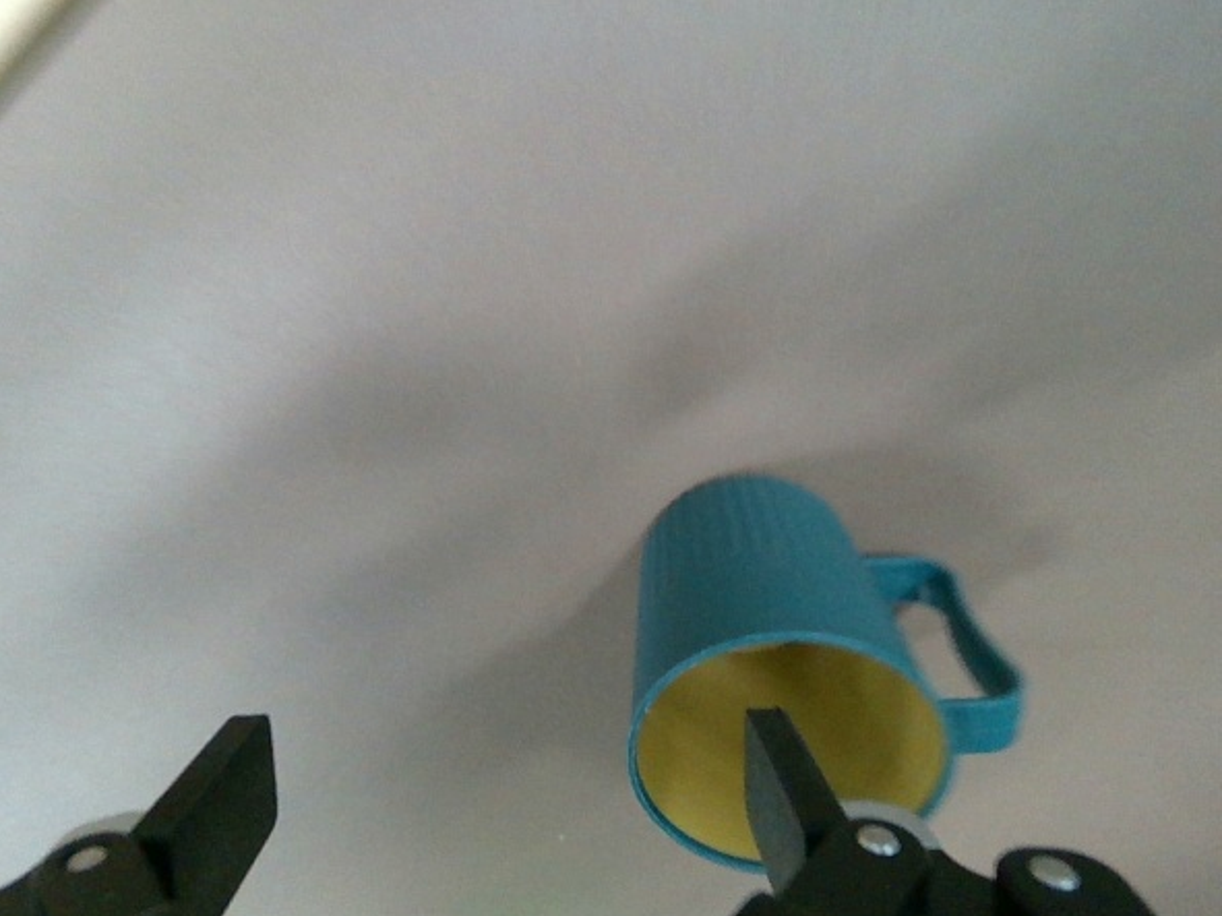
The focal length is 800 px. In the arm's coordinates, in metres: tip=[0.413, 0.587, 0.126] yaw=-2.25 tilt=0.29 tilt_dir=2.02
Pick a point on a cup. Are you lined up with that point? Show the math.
Cup: at (764, 613)
Going straight down, the gripper lands at: (572, 482)
Gap right in the picture ≈ 0.054 m
Gap up in the picture ≈ 0.006 m (as if seen from straight overhead; perspective puts the point's pixel below the landing spot)
Picture right, in the arm's axes = (cos(yaw), sin(yaw)) = (cos(-2.25), sin(-2.25)) = (-0.628, -0.778)
Picture up, in the arm's axes = (-sin(yaw), cos(yaw)) = (0.778, -0.628)
Move = gap right × picture right + gap up × picture up = 0.054 × (-0.628, -0.778) + 0.006 × (0.778, -0.628) = (-0.029, -0.046) m
Goal = tip + move = (0.413, 0.587) + (-0.029, -0.046) = (0.384, 0.541) m
Distance to move = √((-0.029)² + (-0.046)²) = 0.054 m
Lined up (within 0.02 m)? 0.054 ≥ 0.02, so no
